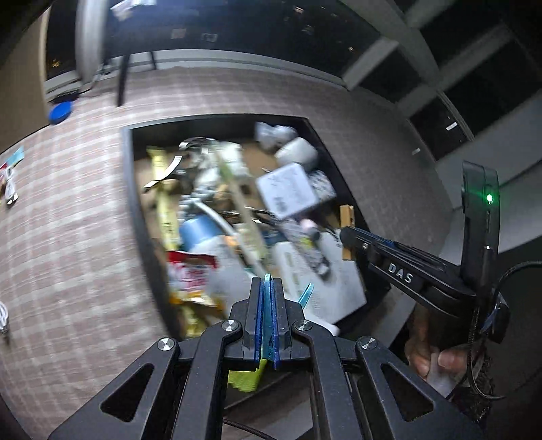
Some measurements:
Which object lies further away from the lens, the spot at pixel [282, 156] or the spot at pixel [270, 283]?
The spot at pixel [282, 156].
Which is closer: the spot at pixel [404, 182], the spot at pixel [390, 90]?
The spot at pixel [404, 182].
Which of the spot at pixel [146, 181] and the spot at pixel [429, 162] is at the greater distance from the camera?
The spot at pixel [429, 162].
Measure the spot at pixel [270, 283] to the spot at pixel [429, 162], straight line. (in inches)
56.2 inches.
